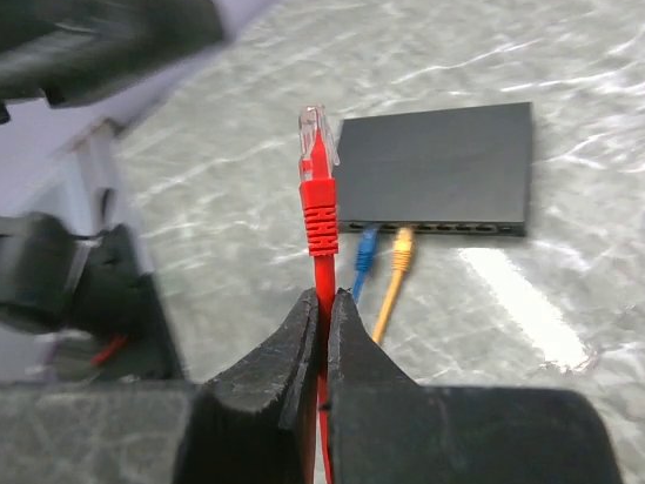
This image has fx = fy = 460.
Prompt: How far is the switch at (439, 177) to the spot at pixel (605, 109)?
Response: approx. 0.133 metres

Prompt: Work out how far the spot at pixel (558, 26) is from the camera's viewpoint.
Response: approx. 0.379 metres

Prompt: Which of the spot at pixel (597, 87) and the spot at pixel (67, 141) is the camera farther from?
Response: the spot at pixel (67, 141)

